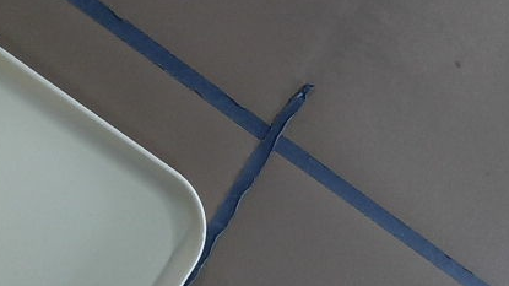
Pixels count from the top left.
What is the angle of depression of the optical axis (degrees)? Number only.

70

